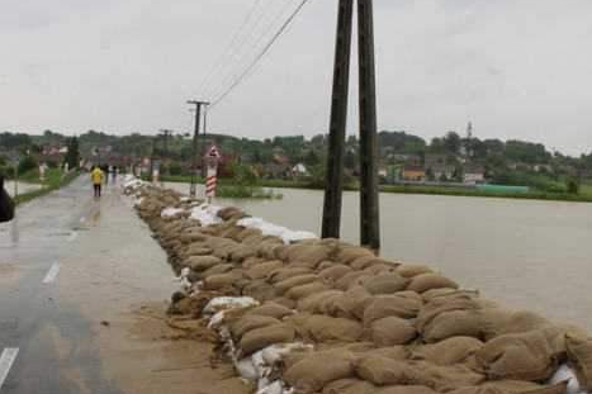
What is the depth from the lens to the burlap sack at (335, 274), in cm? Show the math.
Opposite edges: (317, 275), (354, 271)
Physical span across the line of sight ≈ 39.1 cm
Apparent span = sqrt((354 - 317)^2 + (275 - 271)^2) = 37 px
Focal length ≈ 700 px
Depth = focal length * physical span / apparent span = 700 * 39.1 / 37 = 739.7 cm
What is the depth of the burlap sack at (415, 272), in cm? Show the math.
Opposite edges: (397, 273), (434, 271)
Physical span across the line of sight ≈ 33.5 cm
Apparent span = sqrt((434 - 397)^2 + (273 - 271)^2) = 37 px
Depth = focal length * physical span / apparent span = 700 * 33.5 / 37 = 633.8 cm
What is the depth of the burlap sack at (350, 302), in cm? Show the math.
Opposite edges: (336, 314), (369, 292)
Physical span across the line of sight ≈ 33.6 cm
Apparent span = sqrt((369 - 336)^2 + (314 - 292)^2) = 40 px
Depth = focal length * physical span / apparent span = 700 * 33.6 / 40 = 588.0 cm
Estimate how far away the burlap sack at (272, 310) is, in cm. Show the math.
Opposite edges: (254, 307), (291, 315)
Physical span across the line of sight ≈ 34.2 cm
Apparent span = sqrt((291 - 254)^2 + (315 - 307)^2) = 38 px
Depth = focal length * physical span / apparent span = 700 * 34.2 / 38 = 630.0 cm
